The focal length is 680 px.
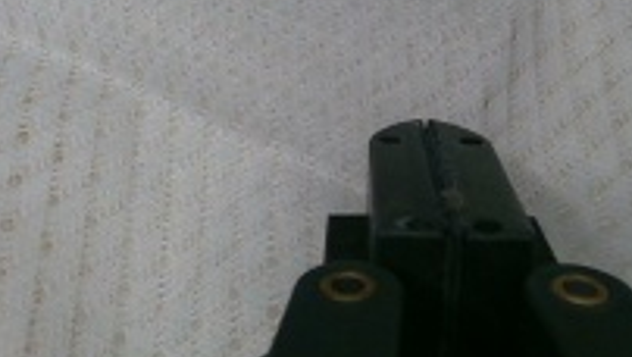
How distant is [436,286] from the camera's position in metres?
0.08

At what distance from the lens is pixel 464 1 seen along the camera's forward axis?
0.404ft

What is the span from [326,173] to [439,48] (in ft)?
0.10

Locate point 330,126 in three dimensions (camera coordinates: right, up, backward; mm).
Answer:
(3, 9, -119)

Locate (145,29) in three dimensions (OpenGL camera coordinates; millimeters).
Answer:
(-32, 28, -128)

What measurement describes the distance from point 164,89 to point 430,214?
2.53 inches

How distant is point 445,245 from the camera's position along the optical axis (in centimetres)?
7.5

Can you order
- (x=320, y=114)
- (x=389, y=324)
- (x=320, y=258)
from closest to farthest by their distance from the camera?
1. (x=389, y=324)
2. (x=320, y=258)
3. (x=320, y=114)

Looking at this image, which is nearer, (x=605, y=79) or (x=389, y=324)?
(x=389, y=324)

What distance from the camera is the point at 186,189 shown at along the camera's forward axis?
0.385 feet

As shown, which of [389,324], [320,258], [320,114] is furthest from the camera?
[320,114]

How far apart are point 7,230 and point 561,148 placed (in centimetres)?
9.4

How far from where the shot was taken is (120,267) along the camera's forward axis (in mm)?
114

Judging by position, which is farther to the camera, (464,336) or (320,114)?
(320,114)

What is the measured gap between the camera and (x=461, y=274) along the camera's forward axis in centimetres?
7.5

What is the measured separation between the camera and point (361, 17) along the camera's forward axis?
125 millimetres

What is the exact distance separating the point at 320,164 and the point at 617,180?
50 mm

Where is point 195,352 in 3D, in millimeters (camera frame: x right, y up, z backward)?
(-18, -26, -108)

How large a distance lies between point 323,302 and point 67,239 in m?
0.06

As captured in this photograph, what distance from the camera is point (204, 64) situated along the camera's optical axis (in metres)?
0.12

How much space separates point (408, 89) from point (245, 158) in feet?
0.10

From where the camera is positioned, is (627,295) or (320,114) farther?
(320,114)

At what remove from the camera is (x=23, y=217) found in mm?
118
